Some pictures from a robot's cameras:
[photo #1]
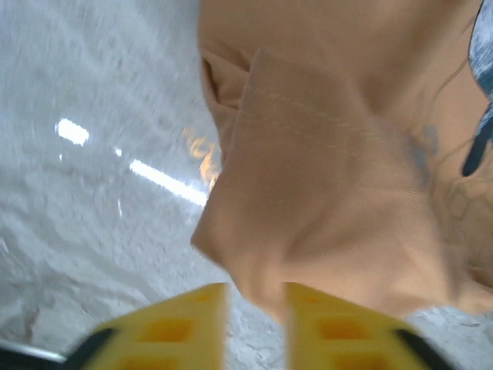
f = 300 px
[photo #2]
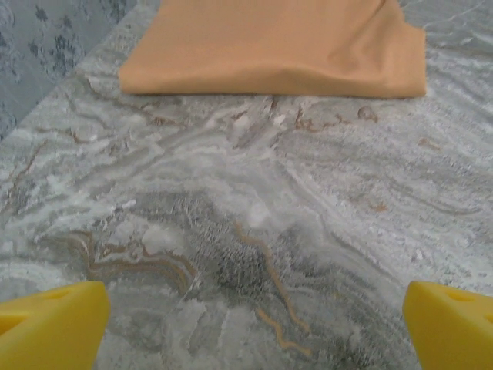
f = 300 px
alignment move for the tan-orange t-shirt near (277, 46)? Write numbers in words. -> Right by fifteen millimetres, then up by sixty-nine millimetres
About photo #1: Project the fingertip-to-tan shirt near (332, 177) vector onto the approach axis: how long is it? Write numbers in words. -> Sixty-three millimetres
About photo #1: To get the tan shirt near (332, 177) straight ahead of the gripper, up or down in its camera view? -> Up
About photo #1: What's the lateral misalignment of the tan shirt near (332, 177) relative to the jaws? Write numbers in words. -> Right by thirty-seven millimetres
